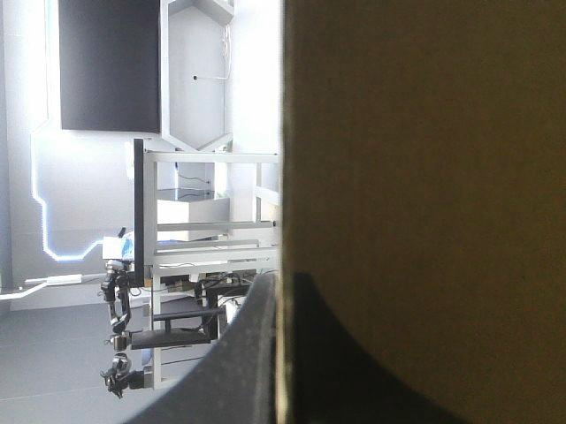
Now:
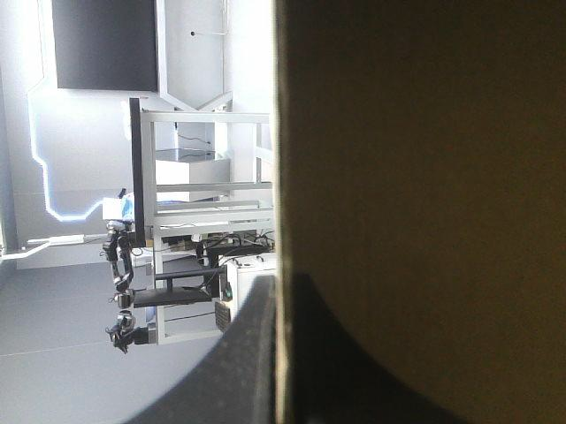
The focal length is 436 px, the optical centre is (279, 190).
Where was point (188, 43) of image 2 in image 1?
[190, 87]
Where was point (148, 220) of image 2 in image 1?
[147, 259]
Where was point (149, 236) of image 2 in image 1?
[149, 275]
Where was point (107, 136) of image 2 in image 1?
[108, 176]
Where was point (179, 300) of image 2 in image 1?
[176, 342]
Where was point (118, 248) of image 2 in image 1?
[117, 288]
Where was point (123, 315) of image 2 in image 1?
[118, 358]
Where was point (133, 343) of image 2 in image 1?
[128, 387]
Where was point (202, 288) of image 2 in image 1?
[201, 329]
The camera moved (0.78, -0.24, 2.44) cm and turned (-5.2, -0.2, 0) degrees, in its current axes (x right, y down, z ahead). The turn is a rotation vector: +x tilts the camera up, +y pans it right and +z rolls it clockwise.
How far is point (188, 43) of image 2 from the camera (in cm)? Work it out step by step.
Same point in image 1: (190, 87)
Lens distortion: small
Without the rotation = (190, 87) rotated by (5.2, 0.2, 0) degrees = (189, 44)
Parallax in x = 189 - 188 = 1 px, too small to triangulate
Estimated depth ≈ 491.6 cm
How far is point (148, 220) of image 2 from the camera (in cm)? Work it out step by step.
Same point in image 1: (147, 259)
Lens distortion: small
Without the rotation = (147, 259) rotated by (5.2, 0.2, 0) degrees = (150, 219)
Parallax in x = 150 - 148 = 2 px, too small to triangulate
Estimated depth ≈ 238.3 cm
